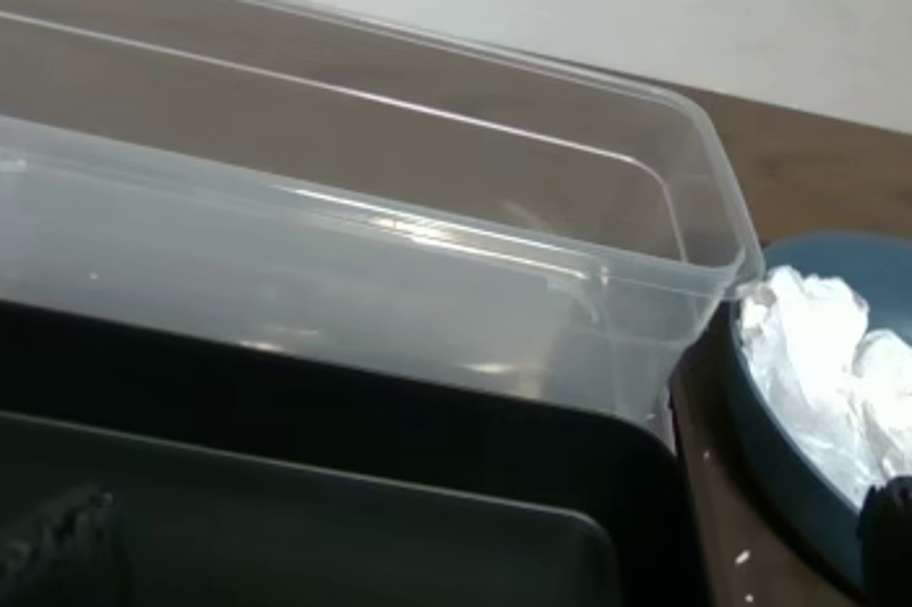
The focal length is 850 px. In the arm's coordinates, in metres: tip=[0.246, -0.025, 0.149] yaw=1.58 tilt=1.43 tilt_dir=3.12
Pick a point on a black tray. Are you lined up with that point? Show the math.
Black tray: pixel (251, 514)
Spot straight below the gripper: below the image
Error right in the image ≈ -0.036 m
Error up in the image ≈ 0.106 m
Image right, in the arm's axes = (cos(yaw), sin(yaw)) = (cos(1.58), sin(1.58)) = (-0.009, 1.000)
Image up, in the arm's axes = (-sin(yaw), cos(yaw)) = (-1.000, -0.009)
Move = error right × image right + error up × image up = -0.036 × (-0.009, 1.000) + 0.106 × (-1.000, -0.009) = (-0.106, -0.037) m
Target = tip + move = (0.246, -0.025) + (-0.106, -0.037) = (0.140, -0.062) m
Distance to move = √((-0.106)² + (-0.037)²) = 0.112 m
Lined up (within 0.02 m)? 0.112 ≥ 0.02, so no
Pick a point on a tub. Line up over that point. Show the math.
Tub: pixel (228, 173)
Spot straight below the gripper: below the image
Error right in the image ≈ -0.062 m
Error up in the image ≈ 0.149 m
Image right, in the arm's axes = (cos(yaw), sin(yaw)) = (cos(1.58), sin(1.58)) = (-0.009, 1.000)
Image up, in the arm's axes = (-sin(yaw), cos(yaw)) = (-1.000, -0.009)
Move = error right × image right + error up × image up = -0.062 × (-0.009, 1.000) + 0.149 × (-1.000, -0.009) = (-0.148, -0.063) m
Target = tip + move = (0.246, -0.025) + (-0.148, -0.063) = (0.098, -0.088) m
Distance to move = √((-0.148)² + (-0.063)²) = 0.161 m
Lined up before the move (within 0.02 m)? 0.161 ≥ 0.02, so no
